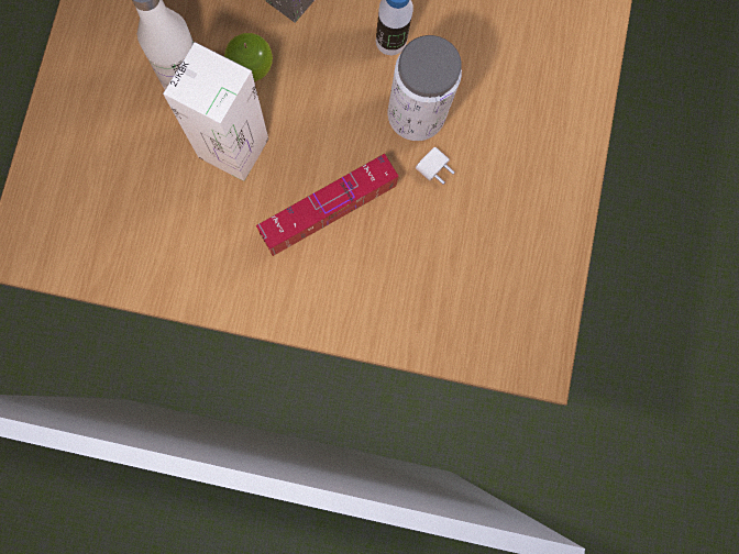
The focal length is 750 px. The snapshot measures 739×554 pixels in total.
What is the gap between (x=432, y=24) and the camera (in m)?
1.037

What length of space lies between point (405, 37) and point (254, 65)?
0.202m

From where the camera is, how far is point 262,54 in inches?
37.96

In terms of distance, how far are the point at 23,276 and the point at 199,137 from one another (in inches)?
12.02

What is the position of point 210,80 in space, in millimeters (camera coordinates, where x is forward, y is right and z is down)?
(789, -169, -209)

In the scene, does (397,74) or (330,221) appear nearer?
(397,74)

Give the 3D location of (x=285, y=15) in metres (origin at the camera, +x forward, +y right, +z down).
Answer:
(1.029, -0.116, -0.360)

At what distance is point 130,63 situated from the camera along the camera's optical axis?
3.311 ft

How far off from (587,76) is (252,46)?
453 millimetres

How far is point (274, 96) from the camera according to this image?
1.010 meters

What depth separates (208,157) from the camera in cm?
96.0

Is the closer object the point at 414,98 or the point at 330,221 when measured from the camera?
the point at 414,98

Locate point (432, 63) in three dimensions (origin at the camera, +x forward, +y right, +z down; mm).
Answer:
(862, 72, -245)

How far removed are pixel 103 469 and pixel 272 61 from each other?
1166mm

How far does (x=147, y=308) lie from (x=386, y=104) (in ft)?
1.366

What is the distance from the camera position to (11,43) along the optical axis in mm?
1909

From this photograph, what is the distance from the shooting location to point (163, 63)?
0.884 meters

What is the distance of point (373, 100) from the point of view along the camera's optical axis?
3.328ft

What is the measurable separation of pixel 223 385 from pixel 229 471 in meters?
0.988

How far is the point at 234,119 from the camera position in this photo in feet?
2.693
